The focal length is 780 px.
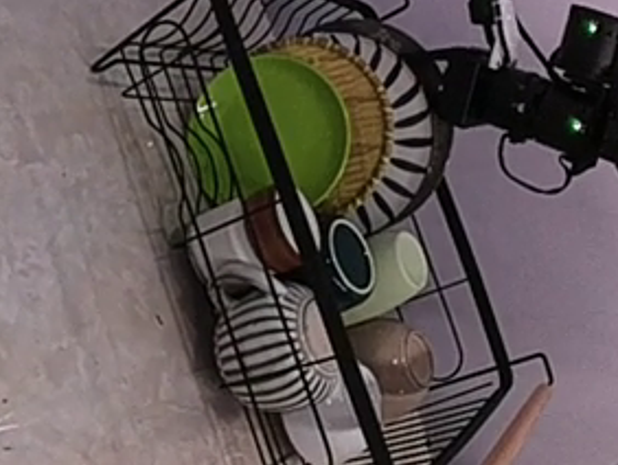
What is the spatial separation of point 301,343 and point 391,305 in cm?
18.2

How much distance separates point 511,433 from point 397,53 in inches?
14.08

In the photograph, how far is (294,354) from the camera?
0.558m

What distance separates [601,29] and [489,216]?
1.162 ft

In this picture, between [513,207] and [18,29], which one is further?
[513,207]

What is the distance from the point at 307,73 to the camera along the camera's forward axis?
0.692 m

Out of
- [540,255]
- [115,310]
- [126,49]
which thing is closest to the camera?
[115,310]

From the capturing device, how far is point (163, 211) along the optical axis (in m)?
0.652

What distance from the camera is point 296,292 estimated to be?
60.2 centimetres

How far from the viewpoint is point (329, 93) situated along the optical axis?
0.685 meters

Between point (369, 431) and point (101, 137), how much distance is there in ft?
1.036

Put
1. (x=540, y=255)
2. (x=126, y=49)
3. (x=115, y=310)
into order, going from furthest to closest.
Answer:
(x=540, y=255)
(x=126, y=49)
(x=115, y=310)

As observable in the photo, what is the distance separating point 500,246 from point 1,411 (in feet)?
2.099

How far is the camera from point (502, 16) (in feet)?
2.176

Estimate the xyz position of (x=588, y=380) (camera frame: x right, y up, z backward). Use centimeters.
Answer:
(33.9, -18.0, -88.7)

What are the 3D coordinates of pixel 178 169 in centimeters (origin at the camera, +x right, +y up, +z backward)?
(-11.7, 5.6, -68.9)

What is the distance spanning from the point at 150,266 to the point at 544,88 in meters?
0.366

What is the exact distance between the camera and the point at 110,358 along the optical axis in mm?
547

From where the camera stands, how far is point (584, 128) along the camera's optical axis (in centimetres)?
63.0

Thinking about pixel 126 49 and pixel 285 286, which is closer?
pixel 285 286

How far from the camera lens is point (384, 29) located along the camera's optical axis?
738 millimetres

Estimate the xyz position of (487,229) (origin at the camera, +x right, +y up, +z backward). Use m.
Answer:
(0.217, 0.002, -0.929)
